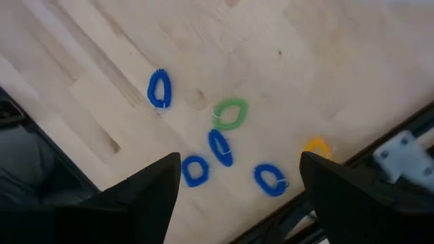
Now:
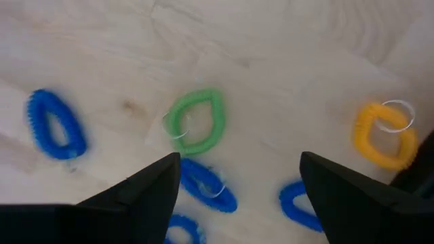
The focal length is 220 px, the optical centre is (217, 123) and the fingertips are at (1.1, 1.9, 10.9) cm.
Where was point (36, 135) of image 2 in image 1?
[148, 89]
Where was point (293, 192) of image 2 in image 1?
[263, 168]
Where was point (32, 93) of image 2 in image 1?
[157, 69]
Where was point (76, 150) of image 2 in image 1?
[165, 104]
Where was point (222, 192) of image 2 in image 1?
[228, 153]
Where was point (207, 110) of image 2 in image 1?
[237, 110]
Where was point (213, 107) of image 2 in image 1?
[241, 110]
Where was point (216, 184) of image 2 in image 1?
[226, 148]
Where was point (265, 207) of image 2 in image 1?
[245, 171]
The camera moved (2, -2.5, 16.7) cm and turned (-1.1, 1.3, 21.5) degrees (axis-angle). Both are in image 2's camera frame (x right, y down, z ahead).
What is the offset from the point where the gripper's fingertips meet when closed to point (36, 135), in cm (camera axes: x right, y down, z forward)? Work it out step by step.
Same point in image 1: (148, 89)
Lens distortion: small
Without the rotation = (148, 89) rotated by (1.1, -1.3, -21.5) degrees = (134, 113)
Shift in x = 134 - 36 = 98 px
Pixels from centre = 134 - 217 = -83 px
Depth = (focal length * move right - pixels from centre * move ahead) / shift = (220 * 2 - (-83) * 16.7) / 98 = (440 - (-1386.1)) / 98 = 1826.1 / 98 = 18.6 cm
Right of the camera ≈ -15.6 cm
Down from the camera ≈ 1.1 cm
Offset = (right, down, depth) - fingertips = (-15.6, 1.1, 18.6) - (1.1, 1.9, 10.9) = (-16.7, -0.8, 7.7) cm
If I closed now, would that point be between the fingertips? no
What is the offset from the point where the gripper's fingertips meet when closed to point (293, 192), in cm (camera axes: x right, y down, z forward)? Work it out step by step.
Same point in image 1: (263, 168)
Lens distortion: small
Without the rotation = (263, 168) rotated by (1.1, -1.3, -21.5) degrees = (270, 145)
Shift in y = 145 - 192 = -47 px
Pixels from centre = 145 - 123 = 22 px
Depth = (focal length * move down - pixels from centre * move ahead) / shift = (220 * (-2.5) - 22 * 16.7) / (-47) = (-550 - 367.4) / (-47) = -917.4 / (-47) = 19.5 cm
Right of the camera = (x - centre x) * depth / focal length = (293 - 217) * 19.5 / 220 = 6.7 cm
Down from the camera = (y - centre y) * depth / focal length = (192 - 123) * 19.5 / 220 = 6.1 cm
Offset = (right, down, depth) - fingertips = (6.7, 6.1, 19.5) - (1.1, 1.9, 10.9) = (5.6, 4.2, 8.6) cm
If I closed now, would that point be between the fingertips? no
